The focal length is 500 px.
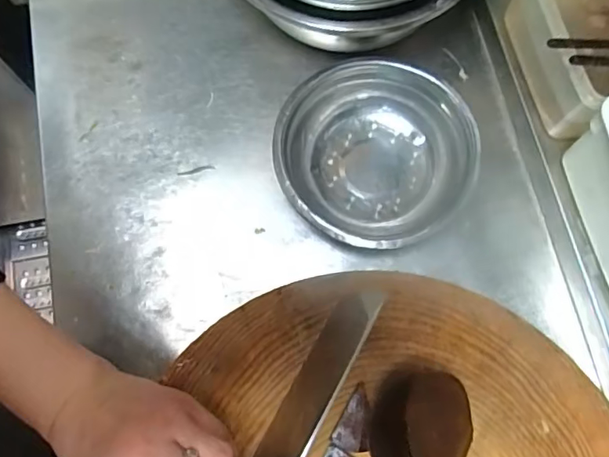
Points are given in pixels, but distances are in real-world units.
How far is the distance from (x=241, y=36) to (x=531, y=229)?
362 millimetres

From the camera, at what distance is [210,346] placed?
0.359 meters

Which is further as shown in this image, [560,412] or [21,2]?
[21,2]

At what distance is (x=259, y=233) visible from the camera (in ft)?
1.616

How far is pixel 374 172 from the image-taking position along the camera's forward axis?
509 mm

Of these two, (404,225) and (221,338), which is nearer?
(221,338)

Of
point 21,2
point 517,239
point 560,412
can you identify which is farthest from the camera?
point 21,2

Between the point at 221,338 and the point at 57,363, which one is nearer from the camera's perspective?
the point at 57,363

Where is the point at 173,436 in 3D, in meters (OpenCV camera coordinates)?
(-0.076, 0.121, 0.293)

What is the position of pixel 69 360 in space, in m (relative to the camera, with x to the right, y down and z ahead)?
(-0.150, 0.084, 0.322)

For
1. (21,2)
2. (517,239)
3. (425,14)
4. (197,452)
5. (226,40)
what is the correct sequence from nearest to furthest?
1. (197,452)
2. (425,14)
3. (517,239)
4. (226,40)
5. (21,2)

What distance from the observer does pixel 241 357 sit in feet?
1.167

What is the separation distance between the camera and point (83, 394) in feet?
1.038

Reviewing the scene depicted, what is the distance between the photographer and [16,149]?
861 millimetres

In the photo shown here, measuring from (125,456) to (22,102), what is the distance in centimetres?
62.9

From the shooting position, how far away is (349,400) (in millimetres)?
348

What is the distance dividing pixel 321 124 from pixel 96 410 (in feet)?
1.046

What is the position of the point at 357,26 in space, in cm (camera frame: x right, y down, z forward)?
(4.7, -17.8, 44.0)

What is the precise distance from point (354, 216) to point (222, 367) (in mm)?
203

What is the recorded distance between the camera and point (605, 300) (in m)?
0.433

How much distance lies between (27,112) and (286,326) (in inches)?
24.07

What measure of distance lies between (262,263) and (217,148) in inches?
5.04

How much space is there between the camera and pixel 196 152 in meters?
0.512
